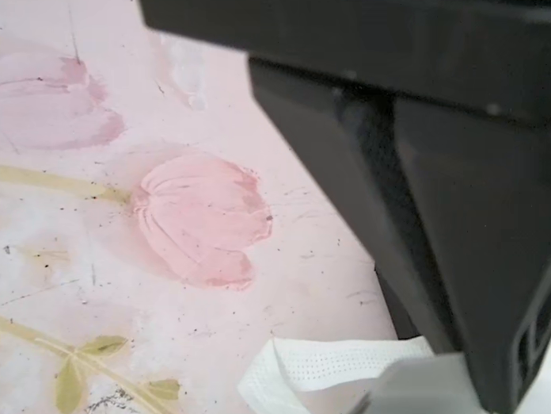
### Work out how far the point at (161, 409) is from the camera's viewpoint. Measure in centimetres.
Approx. 37.0 centimetres

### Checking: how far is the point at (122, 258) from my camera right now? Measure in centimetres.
Approx. 40.5 centimetres

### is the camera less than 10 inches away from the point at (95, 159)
No

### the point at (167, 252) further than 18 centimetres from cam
Yes

